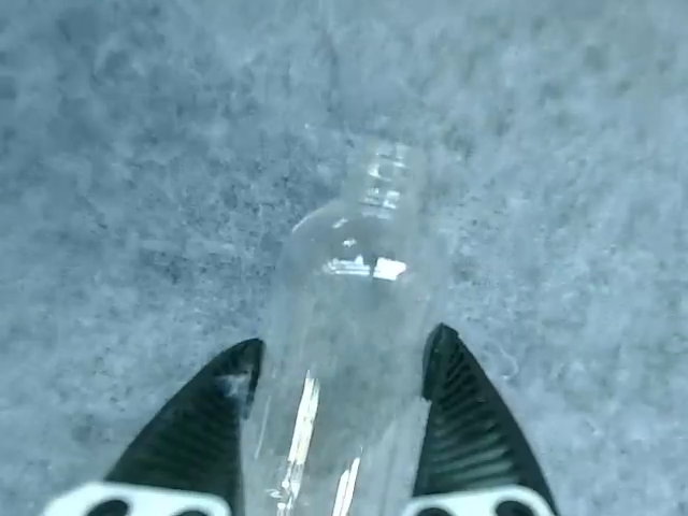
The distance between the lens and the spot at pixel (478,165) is 5.1 inches.
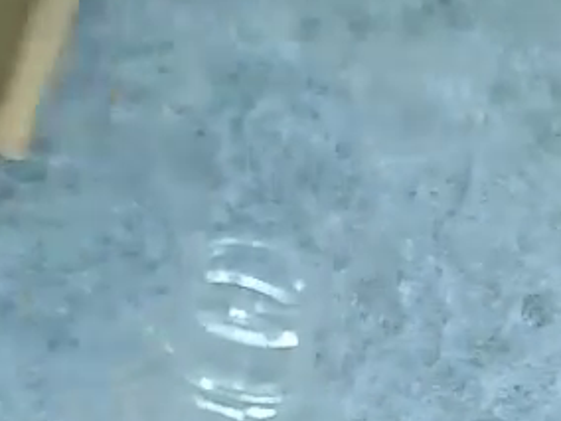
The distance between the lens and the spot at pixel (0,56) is 7.9 inches.
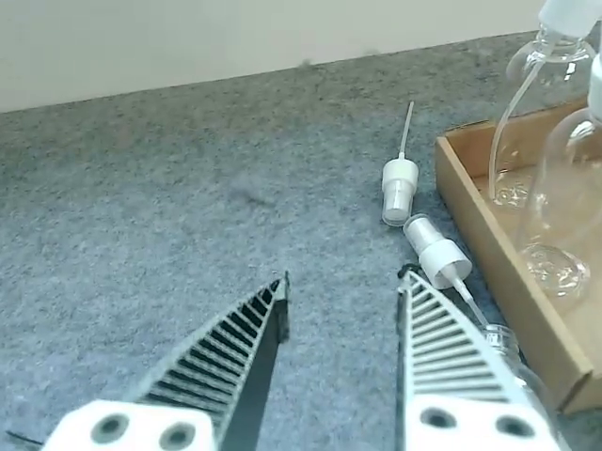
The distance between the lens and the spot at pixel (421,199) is 10.8 inches.
